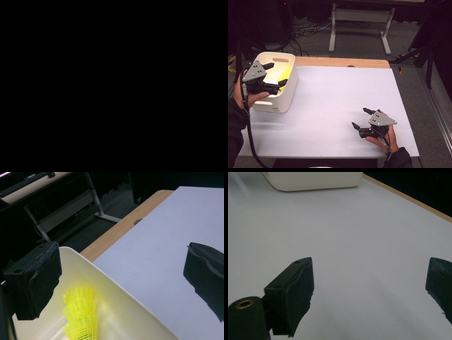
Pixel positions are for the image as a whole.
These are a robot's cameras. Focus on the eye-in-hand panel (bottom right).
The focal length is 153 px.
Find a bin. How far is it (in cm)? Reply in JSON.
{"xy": [314, 179], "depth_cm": 35.4}
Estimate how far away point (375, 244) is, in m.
0.25
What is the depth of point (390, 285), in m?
0.19
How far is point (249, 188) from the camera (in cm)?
32.2
